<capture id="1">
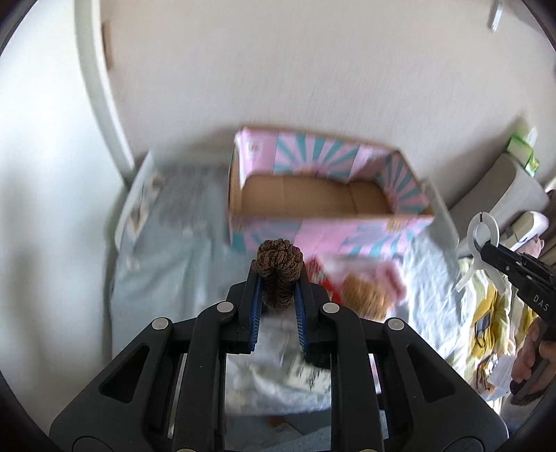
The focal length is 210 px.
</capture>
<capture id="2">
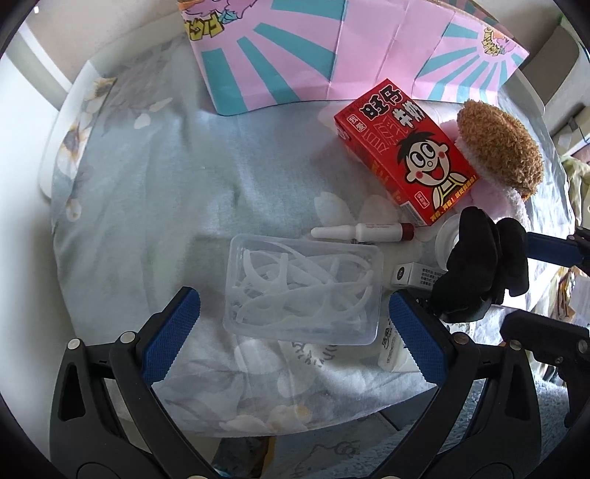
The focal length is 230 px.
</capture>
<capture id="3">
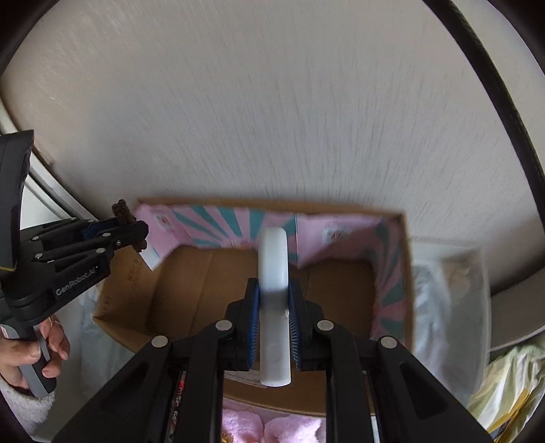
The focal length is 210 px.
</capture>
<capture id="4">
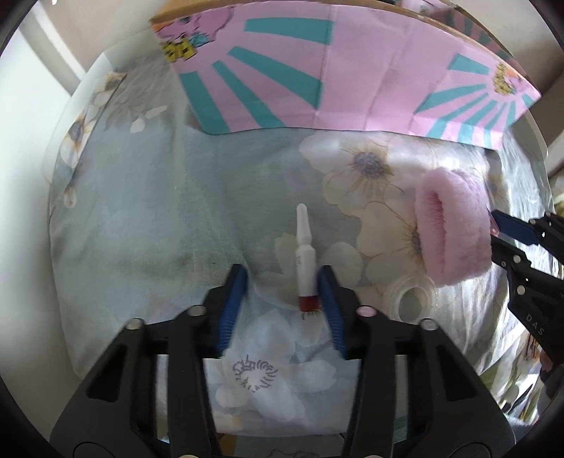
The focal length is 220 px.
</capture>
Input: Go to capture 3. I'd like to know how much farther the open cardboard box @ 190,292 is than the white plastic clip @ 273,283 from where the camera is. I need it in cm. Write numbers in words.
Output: fifteen centimetres
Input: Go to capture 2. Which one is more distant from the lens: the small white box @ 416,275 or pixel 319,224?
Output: pixel 319,224
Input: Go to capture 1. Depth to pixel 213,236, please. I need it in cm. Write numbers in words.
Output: thirty-four centimetres
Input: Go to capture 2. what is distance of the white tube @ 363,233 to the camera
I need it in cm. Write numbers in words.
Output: fifteen centimetres
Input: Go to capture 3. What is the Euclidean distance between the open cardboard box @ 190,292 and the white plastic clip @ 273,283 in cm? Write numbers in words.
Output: twenty centimetres
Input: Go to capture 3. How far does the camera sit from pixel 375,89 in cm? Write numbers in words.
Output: ten centimetres
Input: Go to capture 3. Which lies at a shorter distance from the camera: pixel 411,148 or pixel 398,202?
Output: pixel 411,148
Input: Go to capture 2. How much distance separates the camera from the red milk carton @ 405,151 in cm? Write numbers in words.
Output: fourteen centimetres
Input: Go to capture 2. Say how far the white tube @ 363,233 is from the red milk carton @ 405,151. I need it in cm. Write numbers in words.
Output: seven centimetres
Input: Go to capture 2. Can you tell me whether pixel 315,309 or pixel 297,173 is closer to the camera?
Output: pixel 315,309
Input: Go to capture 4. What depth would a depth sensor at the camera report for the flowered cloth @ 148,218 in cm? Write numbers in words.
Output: thirteen centimetres
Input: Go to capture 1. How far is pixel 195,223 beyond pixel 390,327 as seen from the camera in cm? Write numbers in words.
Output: twenty-eight centimetres
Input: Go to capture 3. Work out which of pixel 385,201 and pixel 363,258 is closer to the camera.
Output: pixel 385,201
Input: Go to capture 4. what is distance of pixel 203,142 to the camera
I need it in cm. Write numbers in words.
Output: fifteen centimetres
